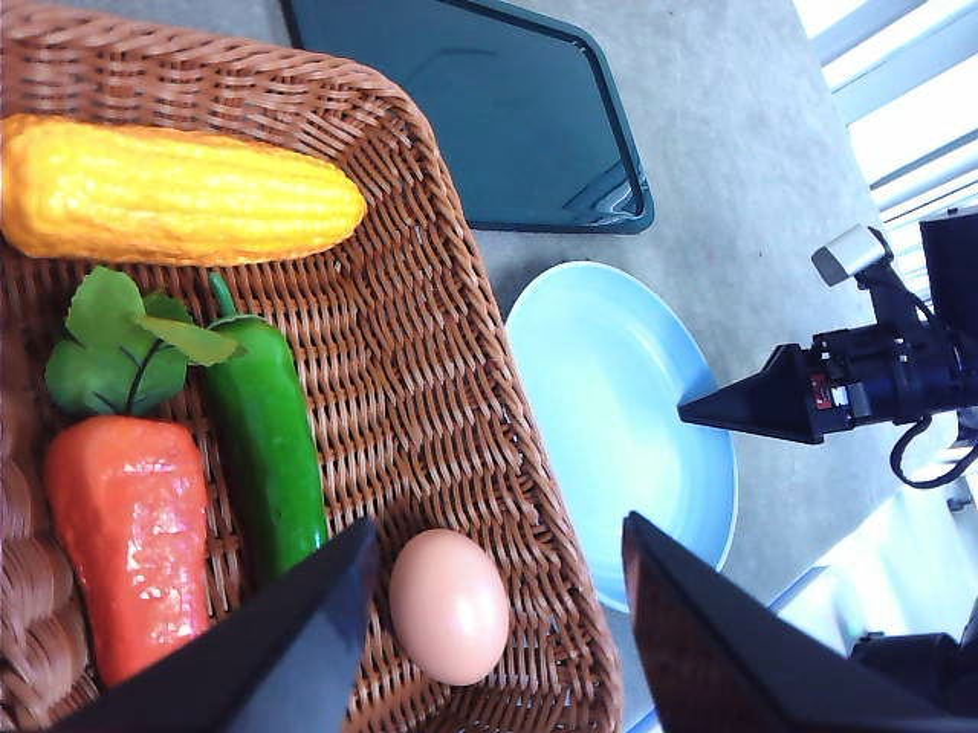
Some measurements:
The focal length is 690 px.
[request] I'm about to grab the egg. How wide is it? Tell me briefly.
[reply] Best guess: 45 mm.
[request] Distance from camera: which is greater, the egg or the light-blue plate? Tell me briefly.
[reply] The light-blue plate, it's more distant.
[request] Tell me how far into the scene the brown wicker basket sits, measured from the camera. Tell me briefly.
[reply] 310 mm, roughly.
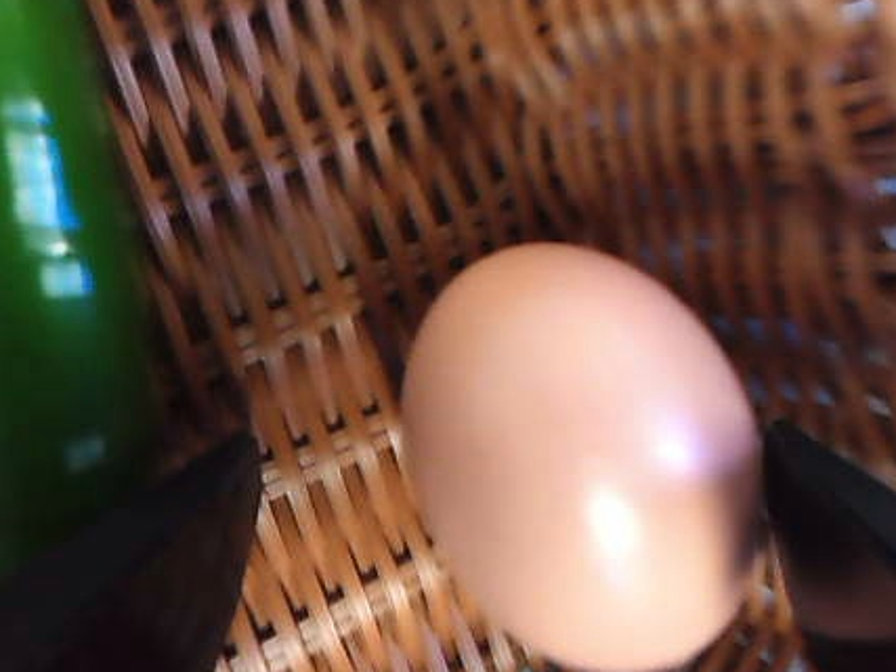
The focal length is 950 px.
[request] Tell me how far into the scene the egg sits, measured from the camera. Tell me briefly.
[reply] 109 mm, roughly.
